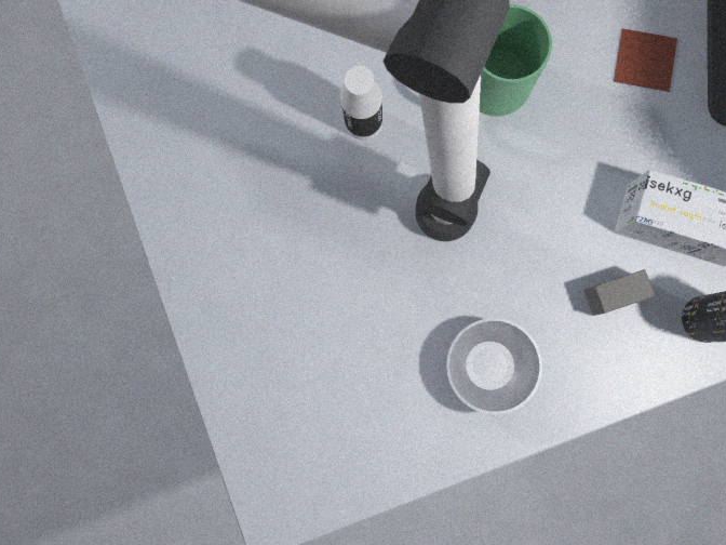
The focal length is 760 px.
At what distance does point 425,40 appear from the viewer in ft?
1.303

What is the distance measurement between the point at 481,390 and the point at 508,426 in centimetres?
5.1

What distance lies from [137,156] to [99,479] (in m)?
0.856

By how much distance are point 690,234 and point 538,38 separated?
10.34 inches

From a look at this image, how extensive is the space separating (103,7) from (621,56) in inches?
24.39

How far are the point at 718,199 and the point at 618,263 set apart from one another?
0.128 m

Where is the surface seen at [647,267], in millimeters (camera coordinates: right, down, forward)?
(326, -5, 857)

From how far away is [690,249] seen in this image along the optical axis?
0.826 metres

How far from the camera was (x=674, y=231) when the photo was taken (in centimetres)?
78.3

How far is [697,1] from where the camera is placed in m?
0.890

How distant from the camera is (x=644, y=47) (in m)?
0.883

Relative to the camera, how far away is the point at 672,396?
841mm

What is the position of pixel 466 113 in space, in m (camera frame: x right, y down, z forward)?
(0.068, -0.105, 0.497)

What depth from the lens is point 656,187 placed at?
78.9 centimetres

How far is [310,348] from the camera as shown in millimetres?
860

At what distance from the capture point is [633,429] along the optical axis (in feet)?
4.850

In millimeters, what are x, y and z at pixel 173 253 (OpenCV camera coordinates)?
(-218, -22, 877)
